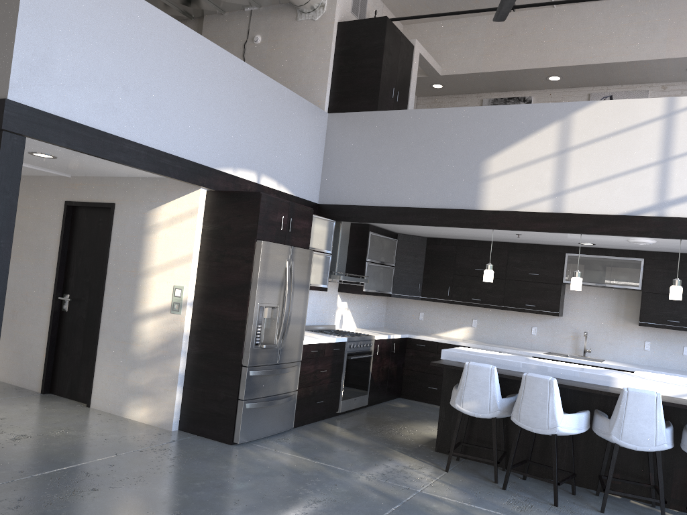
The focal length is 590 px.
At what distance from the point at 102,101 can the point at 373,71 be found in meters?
3.51

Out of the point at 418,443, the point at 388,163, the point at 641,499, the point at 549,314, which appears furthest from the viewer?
the point at 549,314

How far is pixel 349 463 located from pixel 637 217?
11.2ft

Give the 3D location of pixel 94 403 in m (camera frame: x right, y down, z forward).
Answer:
(-2.43, 1.33, 5.80)

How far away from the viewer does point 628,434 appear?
4.35m

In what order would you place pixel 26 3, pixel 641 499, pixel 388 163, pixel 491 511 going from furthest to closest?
pixel 388 163 > pixel 641 499 > pixel 491 511 > pixel 26 3

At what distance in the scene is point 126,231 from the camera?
18.9 feet

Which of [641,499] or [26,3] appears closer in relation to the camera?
[26,3]

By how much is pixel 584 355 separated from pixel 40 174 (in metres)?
6.80

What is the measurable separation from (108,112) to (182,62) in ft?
3.05

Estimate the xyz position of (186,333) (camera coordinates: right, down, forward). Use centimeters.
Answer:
(-142, 60, 535)

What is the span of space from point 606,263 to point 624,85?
2611 mm

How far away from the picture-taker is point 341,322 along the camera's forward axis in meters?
7.92

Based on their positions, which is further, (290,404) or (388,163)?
(388,163)

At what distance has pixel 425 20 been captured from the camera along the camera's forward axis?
865cm

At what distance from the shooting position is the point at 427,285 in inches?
334

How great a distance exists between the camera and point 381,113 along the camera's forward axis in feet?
22.4

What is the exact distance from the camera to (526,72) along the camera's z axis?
809 centimetres

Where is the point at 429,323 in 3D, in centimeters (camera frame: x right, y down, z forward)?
(126, 84, 878)

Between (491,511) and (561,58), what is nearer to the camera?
(491,511)

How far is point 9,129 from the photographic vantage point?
3755mm

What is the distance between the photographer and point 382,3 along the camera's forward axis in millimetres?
8237

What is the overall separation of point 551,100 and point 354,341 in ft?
15.4
